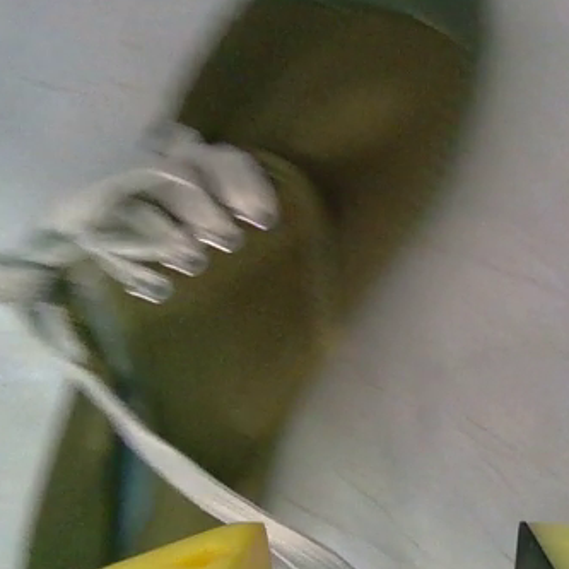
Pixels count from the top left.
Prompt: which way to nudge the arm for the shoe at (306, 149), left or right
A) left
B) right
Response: A

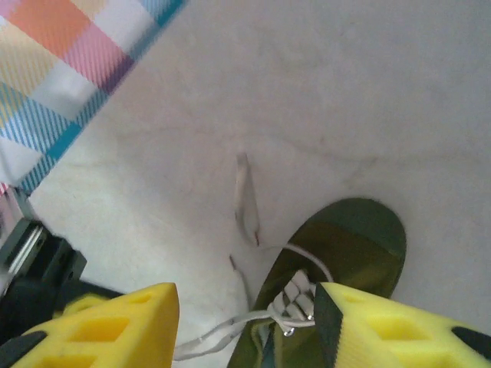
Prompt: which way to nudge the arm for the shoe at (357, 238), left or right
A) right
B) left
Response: A

